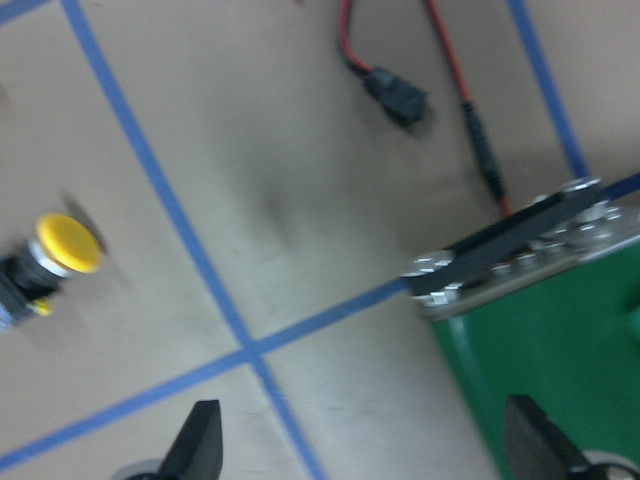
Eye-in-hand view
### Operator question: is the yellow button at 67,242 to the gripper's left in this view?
Yep.

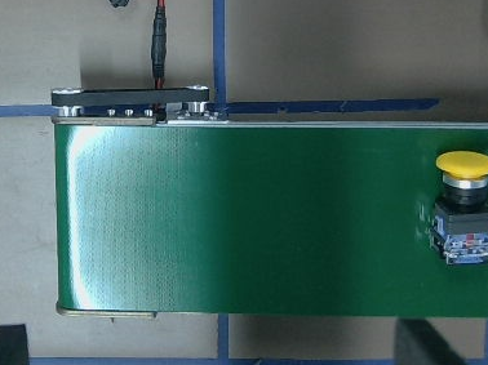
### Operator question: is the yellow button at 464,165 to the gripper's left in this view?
Nope.

